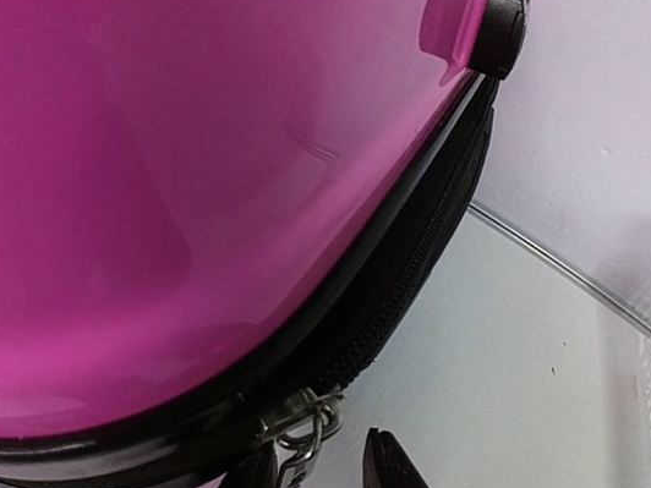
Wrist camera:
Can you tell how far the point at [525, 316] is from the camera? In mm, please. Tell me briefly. Roughly 261 millimetres.
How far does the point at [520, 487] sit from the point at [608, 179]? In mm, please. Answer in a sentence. I'd say 252 millimetres.
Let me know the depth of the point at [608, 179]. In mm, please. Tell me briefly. Around 291 millimetres.
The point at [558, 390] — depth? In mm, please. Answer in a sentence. The point at [558, 390] sits about 219 millimetres away.
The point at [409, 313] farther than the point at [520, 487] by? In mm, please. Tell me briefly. Estimated 72 millimetres.
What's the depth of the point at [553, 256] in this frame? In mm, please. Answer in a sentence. That's 333 millimetres.
